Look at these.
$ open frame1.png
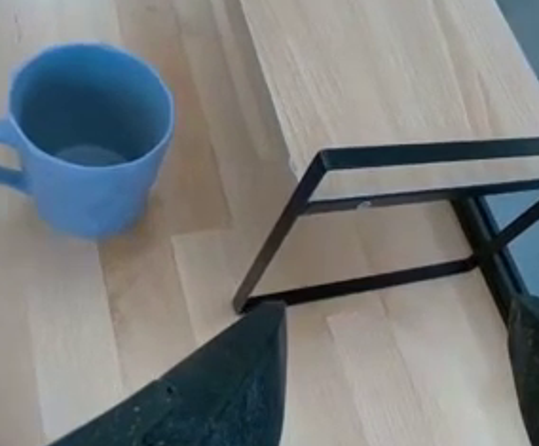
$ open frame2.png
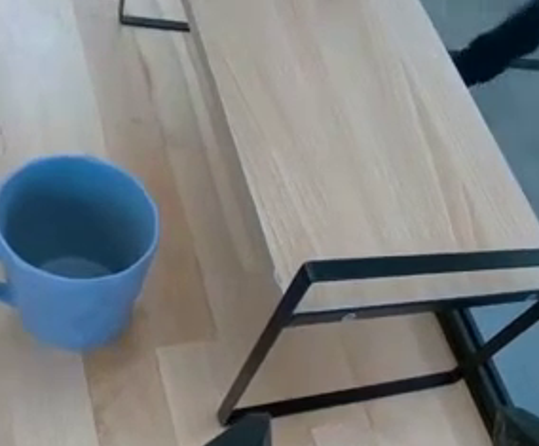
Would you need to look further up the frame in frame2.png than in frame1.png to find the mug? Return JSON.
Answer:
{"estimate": "no"}
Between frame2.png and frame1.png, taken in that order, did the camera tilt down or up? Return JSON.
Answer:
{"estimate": "down"}
